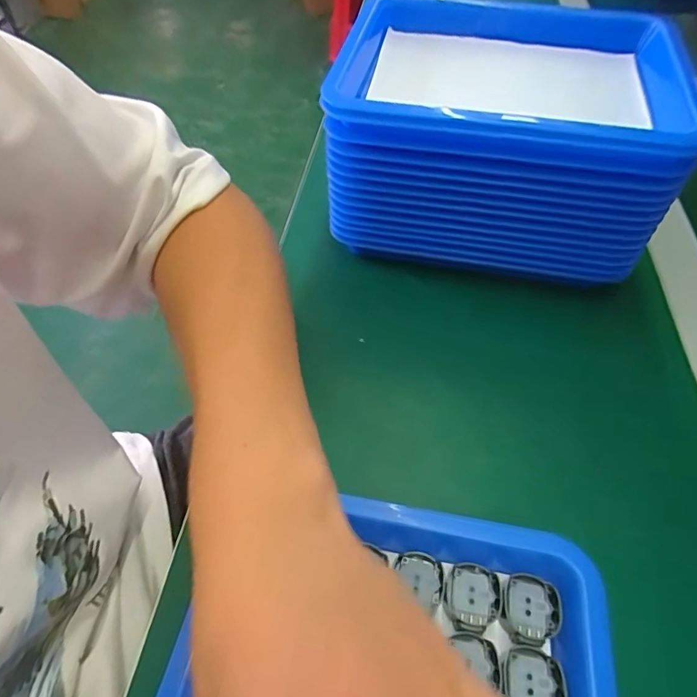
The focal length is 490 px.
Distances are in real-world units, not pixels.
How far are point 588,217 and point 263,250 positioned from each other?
0.199m

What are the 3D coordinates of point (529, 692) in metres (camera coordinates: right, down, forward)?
(0.075, 0.143, 0.199)

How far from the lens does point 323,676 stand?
0.133 metres

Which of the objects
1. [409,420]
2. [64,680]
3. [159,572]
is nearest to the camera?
[64,680]

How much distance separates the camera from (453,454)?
1.273ft

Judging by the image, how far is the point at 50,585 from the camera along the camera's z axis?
0.810ft

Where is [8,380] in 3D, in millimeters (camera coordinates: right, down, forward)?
(-165, 15, 238)

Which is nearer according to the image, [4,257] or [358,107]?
[4,257]

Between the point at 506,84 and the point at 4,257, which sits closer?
the point at 4,257

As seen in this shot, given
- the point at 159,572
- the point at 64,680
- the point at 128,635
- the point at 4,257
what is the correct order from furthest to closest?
the point at 159,572
the point at 128,635
the point at 64,680
the point at 4,257

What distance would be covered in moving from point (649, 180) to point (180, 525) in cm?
37.8

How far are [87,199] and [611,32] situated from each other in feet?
1.248

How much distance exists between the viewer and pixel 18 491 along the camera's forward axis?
0.254m

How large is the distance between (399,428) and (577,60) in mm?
322

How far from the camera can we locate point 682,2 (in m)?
0.847

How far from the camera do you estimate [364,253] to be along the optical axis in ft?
1.195

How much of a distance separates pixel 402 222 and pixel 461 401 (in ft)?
0.476

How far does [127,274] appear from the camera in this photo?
276mm

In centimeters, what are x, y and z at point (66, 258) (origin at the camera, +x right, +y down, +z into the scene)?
(-13.9, -4.4, 24.2)

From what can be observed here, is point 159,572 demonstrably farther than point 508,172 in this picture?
Yes

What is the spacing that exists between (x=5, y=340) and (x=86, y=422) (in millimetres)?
79

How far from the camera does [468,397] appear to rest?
0.377m

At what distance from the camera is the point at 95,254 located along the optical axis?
0.248 m
